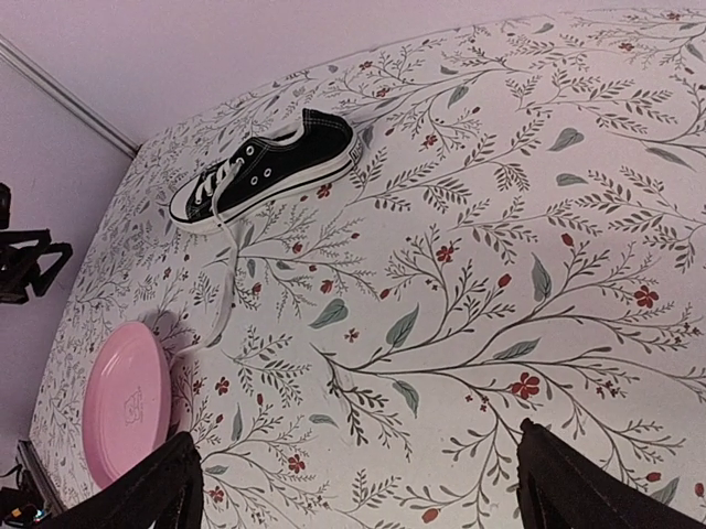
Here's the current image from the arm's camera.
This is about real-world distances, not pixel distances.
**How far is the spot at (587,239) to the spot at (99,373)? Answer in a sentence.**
The distance from the spot at (587,239) to the spot at (99,373) is 52.5 cm.

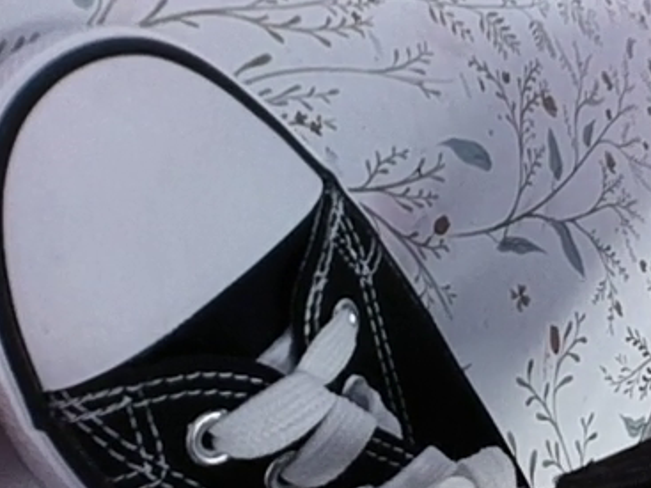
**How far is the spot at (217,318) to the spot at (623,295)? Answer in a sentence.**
The distance from the spot at (217,318) to the spot at (623,295) is 22.8 cm.

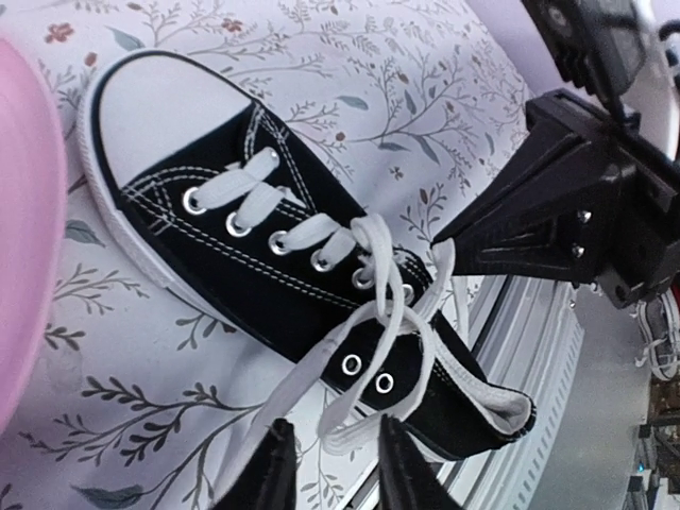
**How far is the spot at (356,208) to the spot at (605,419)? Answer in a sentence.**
The distance from the spot at (356,208) to the spot at (605,419) is 45.0 cm.

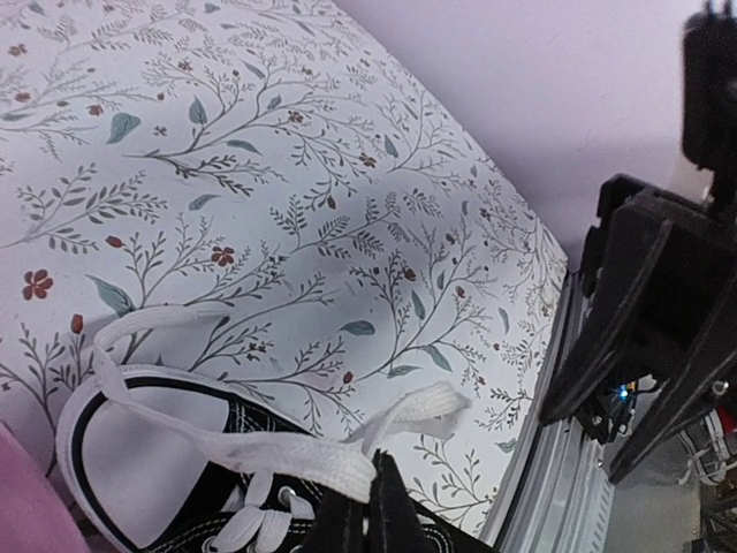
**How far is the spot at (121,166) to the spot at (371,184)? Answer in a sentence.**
The distance from the spot at (121,166) to the spot at (371,184) is 19.9 cm.

